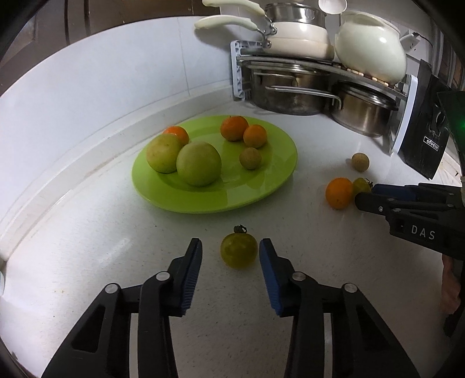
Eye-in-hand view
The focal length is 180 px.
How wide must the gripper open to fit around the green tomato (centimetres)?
About 2.9 cm.

